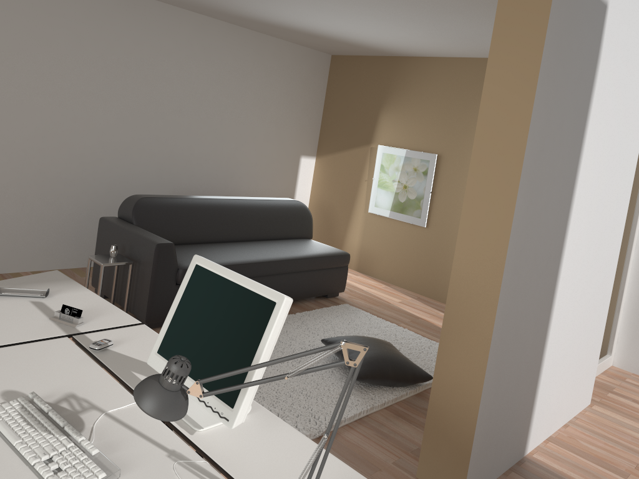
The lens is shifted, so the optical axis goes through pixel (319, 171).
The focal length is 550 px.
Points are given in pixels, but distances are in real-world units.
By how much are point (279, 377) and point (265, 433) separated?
486mm

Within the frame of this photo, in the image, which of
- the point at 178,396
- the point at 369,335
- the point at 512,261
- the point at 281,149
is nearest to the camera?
the point at 178,396

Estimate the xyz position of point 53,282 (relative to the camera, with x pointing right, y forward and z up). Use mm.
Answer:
(-1285, 2651, -534)

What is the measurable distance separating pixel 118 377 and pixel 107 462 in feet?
1.65

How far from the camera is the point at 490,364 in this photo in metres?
2.51

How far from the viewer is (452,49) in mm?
5522

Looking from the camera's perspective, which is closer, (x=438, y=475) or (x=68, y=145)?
(x=438, y=475)

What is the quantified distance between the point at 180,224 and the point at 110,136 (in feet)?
3.97

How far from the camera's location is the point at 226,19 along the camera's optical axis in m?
5.78

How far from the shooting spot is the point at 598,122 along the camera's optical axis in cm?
305

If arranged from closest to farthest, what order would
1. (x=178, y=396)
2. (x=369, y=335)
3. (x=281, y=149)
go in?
(x=178, y=396), (x=369, y=335), (x=281, y=149)

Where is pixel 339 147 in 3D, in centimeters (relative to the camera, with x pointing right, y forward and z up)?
(25, 700, 31)

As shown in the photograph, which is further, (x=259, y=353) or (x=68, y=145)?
(x=68, y=145)

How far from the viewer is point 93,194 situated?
5169 millimetres

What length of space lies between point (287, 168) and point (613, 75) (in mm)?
4373

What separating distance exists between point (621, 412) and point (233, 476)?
3.45 metres

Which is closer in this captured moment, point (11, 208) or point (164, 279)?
point (164, 279)

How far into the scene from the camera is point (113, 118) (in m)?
5.19

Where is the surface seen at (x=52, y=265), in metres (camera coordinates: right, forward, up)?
(-2.43, 5.00, -0.85)

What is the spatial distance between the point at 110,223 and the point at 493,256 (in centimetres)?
310

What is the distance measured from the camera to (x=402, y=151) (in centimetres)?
629

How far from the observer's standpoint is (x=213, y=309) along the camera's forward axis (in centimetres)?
172

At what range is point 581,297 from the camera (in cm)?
334
